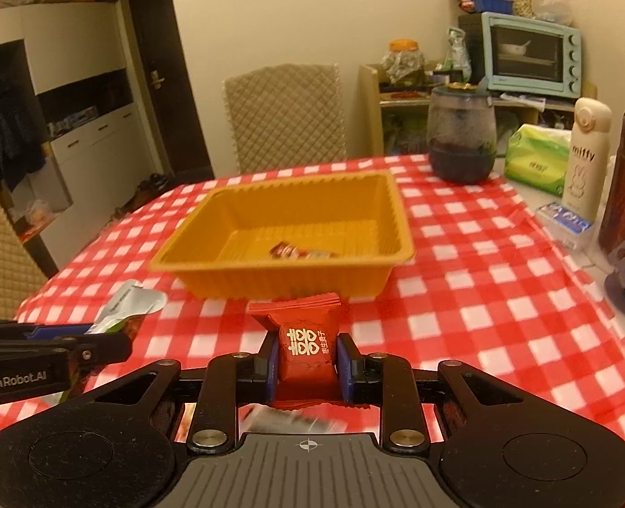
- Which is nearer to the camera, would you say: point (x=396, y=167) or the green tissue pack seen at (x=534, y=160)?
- The green tissue pack seen at (x=534, y=160)
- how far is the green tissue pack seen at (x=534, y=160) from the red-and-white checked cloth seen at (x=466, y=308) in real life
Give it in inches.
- 14.6 inches
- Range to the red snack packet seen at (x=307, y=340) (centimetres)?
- 12.8 centimetres
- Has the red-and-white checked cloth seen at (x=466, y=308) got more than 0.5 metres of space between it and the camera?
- No
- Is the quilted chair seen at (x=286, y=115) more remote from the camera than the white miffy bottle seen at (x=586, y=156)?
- Yes
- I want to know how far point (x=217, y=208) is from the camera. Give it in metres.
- 0.481 metres
